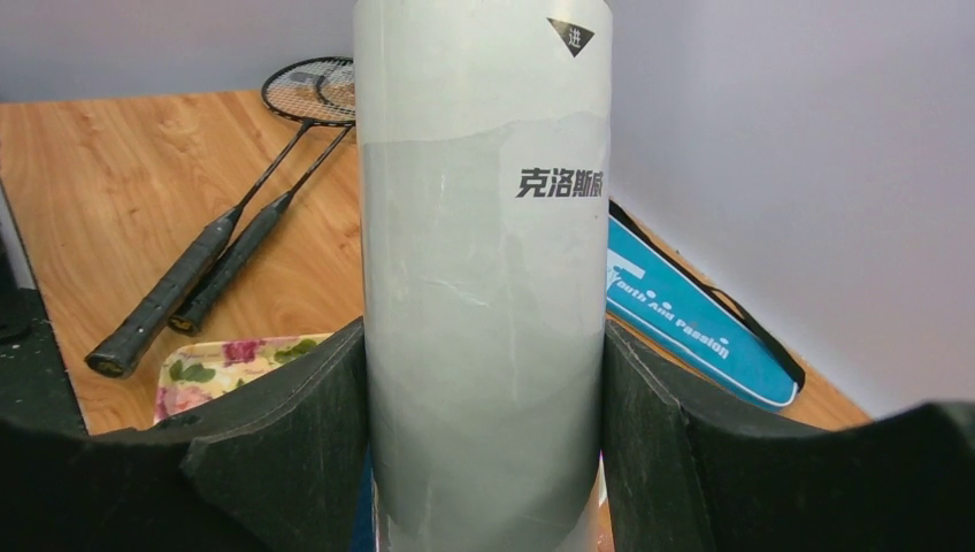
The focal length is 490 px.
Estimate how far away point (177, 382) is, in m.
0.387
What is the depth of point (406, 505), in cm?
11.0
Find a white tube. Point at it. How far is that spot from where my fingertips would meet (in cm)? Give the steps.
Where the fingertips would meet: at (462, 333), depth ≈ 14.9 cm
White tube: at (482, 71), depth ≈ 8.9 cm
Forward = object depth - fingertip depth = 8.9 - 14.9 = -6.0 cm
Right of the fingertips ≈ 0.6 cm
Down from the fingertips ≈ -5.4 cm
Total distance = √(forward² + right² + down²) = √((-6.0)² + 0.6² + (-5.4)²) = 8.1 cm
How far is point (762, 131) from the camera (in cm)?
63.7
